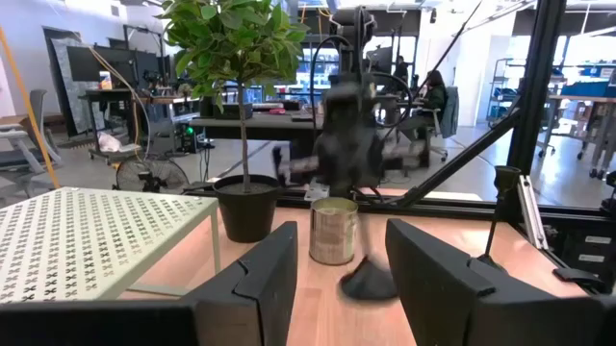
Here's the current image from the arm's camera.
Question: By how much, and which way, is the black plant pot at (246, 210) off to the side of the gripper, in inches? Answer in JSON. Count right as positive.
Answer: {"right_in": -4.7}

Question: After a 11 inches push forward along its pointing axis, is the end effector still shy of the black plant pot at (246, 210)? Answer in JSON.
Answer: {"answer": true}

